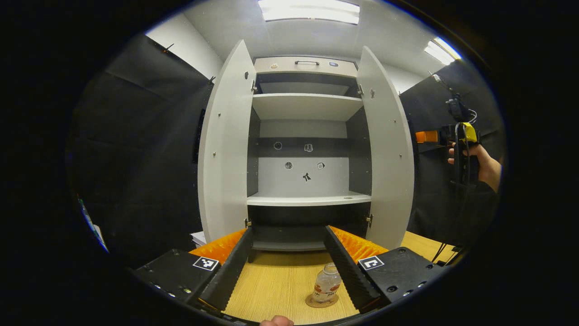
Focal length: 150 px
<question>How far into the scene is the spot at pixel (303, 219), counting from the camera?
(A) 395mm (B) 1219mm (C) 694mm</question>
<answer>C</answer>
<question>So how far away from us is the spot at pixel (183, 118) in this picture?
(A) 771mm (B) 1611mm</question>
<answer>A</answer>
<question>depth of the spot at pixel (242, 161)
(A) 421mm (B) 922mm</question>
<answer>A</answer>
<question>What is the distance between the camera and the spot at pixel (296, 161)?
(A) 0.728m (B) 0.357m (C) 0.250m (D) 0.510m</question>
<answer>A</answer>
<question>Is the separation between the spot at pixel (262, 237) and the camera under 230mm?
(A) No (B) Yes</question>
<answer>A</answer>
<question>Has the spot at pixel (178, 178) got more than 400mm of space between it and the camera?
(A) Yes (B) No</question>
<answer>A</answer>
